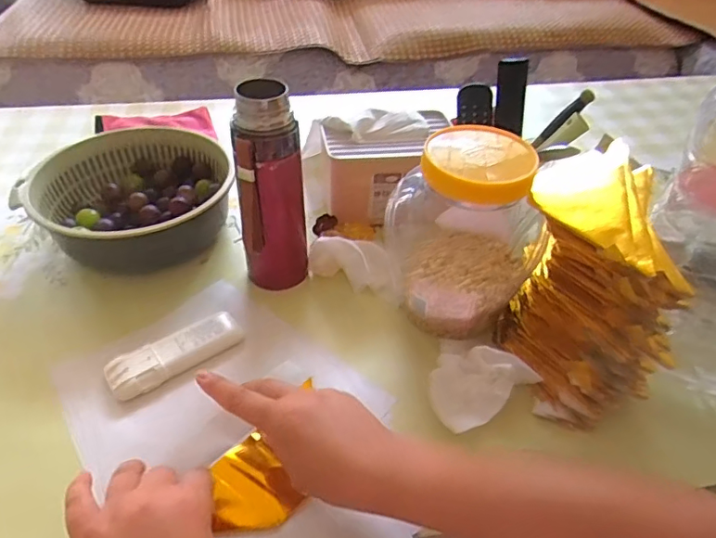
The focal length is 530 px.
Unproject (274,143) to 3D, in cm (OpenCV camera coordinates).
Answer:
(-7.7, -11.6, 48.4)

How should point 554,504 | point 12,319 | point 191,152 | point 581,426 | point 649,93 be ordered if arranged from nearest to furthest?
point 554,504
point 581,426
point 12,319
point 191,152
point 649,93

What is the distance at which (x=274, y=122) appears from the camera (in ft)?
1.56

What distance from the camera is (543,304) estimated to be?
1.631ft

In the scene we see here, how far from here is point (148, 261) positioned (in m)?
0.60

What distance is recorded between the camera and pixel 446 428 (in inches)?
17.69

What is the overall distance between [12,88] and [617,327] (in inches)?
55.11

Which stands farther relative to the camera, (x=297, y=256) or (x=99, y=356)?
(x=297, y=256)

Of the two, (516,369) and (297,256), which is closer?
(516,369)

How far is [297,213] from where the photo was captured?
1.819 feet

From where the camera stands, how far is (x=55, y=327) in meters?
0.53

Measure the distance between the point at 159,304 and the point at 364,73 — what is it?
1.00m

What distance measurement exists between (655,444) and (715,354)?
0.12m

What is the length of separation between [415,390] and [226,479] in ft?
0.59

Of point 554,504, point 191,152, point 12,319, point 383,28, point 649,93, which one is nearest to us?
point 554,504

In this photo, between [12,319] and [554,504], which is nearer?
[554,504]

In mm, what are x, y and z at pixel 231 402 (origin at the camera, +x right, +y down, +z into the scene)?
(-91, 96, 380)

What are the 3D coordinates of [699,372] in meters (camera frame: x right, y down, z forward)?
(0.327, 0.099, 0.504)

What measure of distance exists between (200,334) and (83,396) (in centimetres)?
11.3

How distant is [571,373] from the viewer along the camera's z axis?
0.47m

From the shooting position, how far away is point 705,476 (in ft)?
1.47

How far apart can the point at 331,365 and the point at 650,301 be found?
28.1 centimetres

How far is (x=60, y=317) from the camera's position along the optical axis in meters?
0.54
